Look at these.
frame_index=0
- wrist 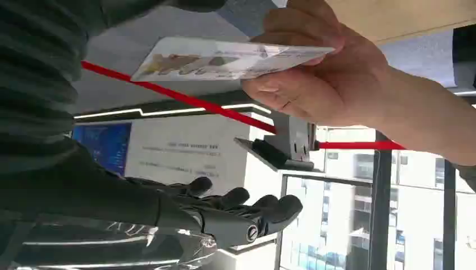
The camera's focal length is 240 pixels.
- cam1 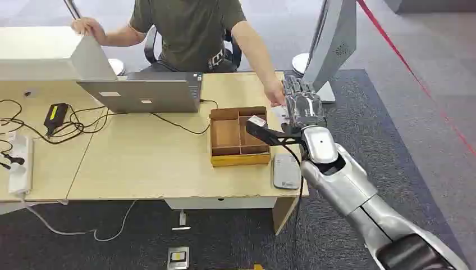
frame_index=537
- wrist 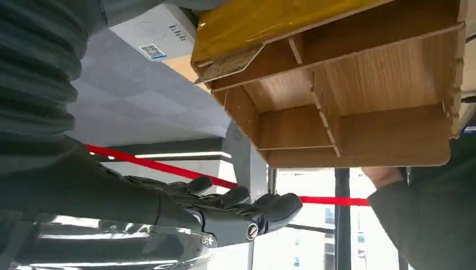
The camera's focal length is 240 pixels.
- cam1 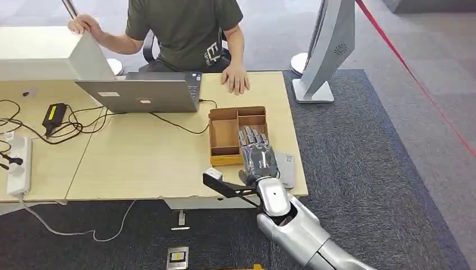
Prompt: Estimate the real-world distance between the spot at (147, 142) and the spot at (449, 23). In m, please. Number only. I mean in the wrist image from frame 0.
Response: 5.01

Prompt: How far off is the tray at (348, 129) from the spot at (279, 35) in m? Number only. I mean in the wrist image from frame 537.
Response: 0.15

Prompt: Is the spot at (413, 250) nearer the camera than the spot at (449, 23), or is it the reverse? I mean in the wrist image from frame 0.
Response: spot at (449, 23)

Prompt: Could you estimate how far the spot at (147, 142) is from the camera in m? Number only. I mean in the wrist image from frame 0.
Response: 4.90

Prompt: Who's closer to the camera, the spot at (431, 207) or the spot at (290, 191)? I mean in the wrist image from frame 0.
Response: spot at (431, 207)

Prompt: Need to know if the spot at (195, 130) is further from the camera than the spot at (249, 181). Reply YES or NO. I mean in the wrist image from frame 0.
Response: YES.

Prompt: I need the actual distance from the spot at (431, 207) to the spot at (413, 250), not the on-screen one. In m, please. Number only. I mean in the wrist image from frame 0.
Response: 0.54

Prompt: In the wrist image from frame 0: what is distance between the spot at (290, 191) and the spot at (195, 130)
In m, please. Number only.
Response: 1.82

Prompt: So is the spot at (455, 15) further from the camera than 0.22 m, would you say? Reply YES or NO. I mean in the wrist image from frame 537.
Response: NO.

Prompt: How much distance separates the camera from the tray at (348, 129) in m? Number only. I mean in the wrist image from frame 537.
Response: 0.28

